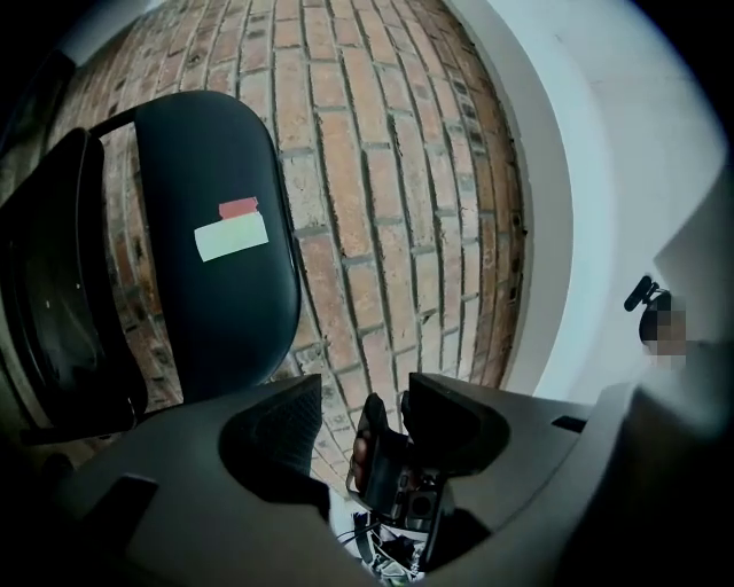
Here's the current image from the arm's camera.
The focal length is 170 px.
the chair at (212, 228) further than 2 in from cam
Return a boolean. true
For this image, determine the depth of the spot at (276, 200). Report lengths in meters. 0.174 m
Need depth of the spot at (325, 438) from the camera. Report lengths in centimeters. 32.9 cm
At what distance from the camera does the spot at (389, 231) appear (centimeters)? 24.8 cm
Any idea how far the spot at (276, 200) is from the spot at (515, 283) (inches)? 21.0 in
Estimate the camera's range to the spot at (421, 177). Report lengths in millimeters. 238 mm
